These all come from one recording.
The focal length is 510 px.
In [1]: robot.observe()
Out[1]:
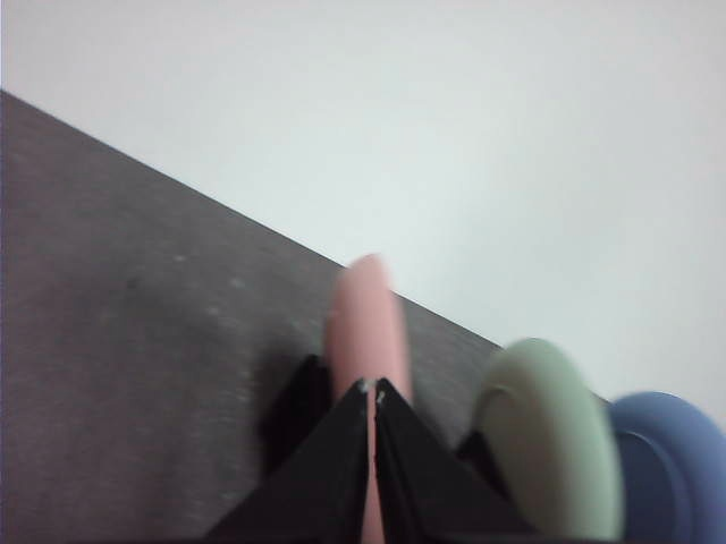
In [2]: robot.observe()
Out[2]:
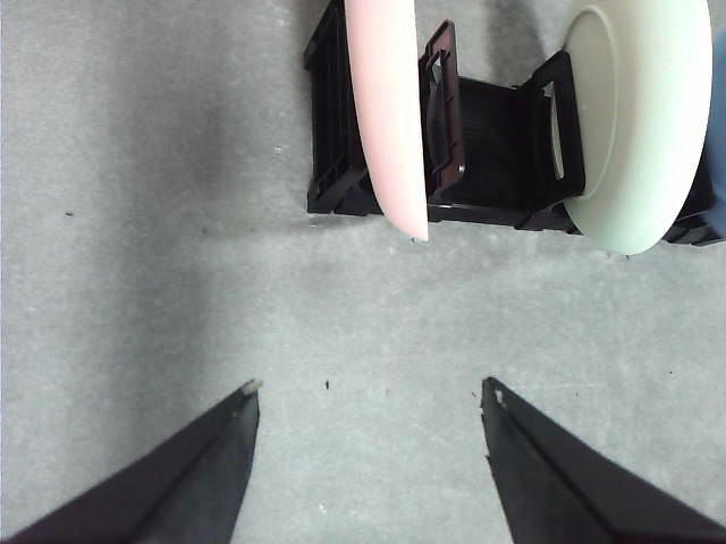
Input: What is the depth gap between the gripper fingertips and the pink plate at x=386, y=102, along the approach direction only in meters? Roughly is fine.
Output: 0.12
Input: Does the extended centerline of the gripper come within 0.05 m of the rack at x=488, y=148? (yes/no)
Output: no
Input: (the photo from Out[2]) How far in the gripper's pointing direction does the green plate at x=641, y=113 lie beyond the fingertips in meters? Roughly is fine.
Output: 0.18
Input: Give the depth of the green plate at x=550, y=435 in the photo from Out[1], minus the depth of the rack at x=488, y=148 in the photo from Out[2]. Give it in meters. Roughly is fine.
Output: -0.07
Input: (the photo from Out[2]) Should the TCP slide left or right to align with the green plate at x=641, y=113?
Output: right
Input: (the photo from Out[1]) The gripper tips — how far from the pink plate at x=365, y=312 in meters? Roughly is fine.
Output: 0.17
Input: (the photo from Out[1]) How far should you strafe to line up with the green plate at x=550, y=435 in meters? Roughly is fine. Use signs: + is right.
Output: 0.12
